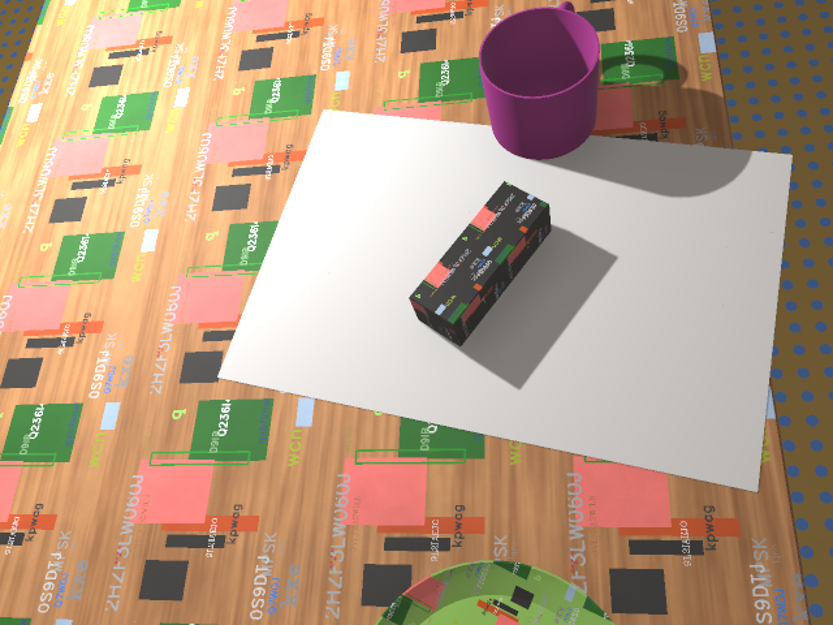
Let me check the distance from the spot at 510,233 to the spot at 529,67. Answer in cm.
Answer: 18.4
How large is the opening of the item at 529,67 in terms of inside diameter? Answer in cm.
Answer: 8.9
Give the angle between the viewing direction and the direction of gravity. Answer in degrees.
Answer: 28
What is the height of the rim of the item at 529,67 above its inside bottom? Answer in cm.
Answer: 7.1
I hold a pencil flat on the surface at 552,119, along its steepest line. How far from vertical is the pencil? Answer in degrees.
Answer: 1
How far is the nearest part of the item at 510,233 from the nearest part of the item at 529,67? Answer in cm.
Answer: 5.0
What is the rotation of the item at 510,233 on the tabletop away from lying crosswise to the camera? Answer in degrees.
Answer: 52
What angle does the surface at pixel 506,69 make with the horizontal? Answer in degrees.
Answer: 89
